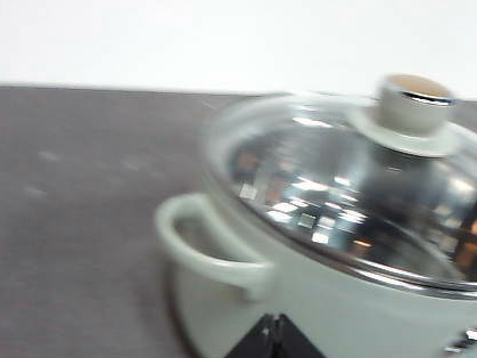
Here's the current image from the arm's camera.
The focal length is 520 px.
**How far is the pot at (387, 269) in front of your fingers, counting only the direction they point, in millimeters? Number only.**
103

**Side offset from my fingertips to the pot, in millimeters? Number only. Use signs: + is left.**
-53

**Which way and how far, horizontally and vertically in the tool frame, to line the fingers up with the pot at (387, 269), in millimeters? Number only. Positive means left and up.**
-53, -30

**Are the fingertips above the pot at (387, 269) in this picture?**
no

